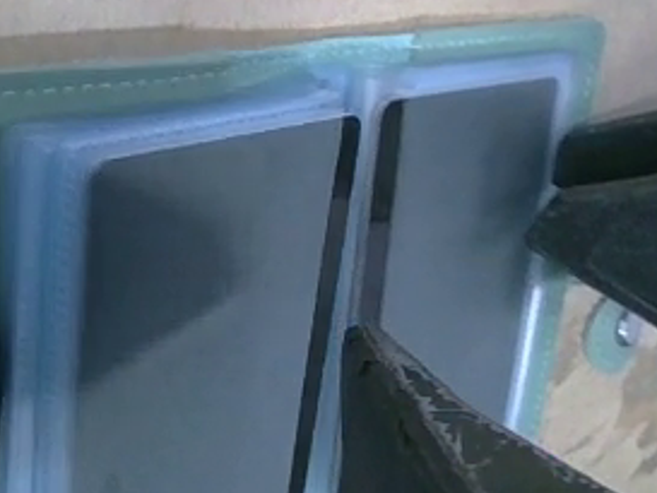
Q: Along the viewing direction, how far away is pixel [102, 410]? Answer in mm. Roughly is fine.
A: 158 millimeters
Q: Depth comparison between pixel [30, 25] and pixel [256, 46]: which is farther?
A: pixel [256, 46]
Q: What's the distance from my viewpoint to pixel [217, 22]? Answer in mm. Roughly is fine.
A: 165 millimeters
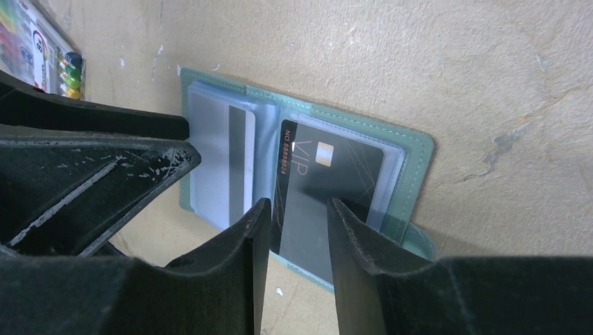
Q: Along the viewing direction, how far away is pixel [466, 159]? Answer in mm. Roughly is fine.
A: 118 millimeters
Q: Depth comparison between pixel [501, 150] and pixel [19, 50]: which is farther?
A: pixel [19, 50]
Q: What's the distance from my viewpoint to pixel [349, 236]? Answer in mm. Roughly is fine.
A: 94 millimeters
